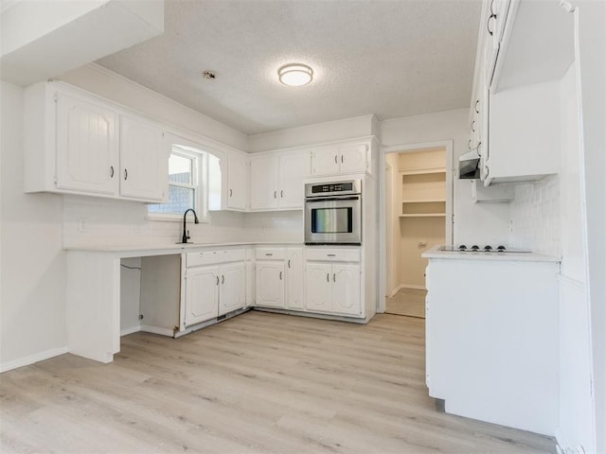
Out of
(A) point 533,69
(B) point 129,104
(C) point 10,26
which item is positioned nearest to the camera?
(A) point 533,69

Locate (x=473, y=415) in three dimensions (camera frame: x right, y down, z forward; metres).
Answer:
(0.98, 1.08, 1.82)

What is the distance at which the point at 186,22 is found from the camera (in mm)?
2320

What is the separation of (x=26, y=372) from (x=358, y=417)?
247cm

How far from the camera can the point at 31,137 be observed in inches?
100

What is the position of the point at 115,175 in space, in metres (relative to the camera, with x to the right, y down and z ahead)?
(-1.75, -0.48, 2.96)

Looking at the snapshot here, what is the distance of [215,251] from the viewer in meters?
3.70

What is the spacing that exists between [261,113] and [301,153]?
750 mm

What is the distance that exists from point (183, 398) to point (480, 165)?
2.68 meters

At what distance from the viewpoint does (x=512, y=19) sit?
3.88 feet

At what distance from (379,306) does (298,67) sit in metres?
3.15

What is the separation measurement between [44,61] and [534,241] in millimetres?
3745

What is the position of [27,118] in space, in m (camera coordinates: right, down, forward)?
(-2.21, -0.87, 2.56)

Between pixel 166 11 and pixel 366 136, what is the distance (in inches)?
103

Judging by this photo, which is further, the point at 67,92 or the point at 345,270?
the point at 345,270

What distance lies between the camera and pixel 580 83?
827 mm

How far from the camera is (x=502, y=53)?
1.43 meters

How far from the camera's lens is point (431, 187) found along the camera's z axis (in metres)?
6.19

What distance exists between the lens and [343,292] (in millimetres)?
3855

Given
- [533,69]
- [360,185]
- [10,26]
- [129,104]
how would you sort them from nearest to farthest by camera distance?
[533,69] → [10,26] → [129,104] → [360,185]

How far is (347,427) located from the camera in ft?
5.70

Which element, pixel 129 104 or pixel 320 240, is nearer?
pixel 129 104

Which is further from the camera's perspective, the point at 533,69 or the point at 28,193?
the point at 28,193
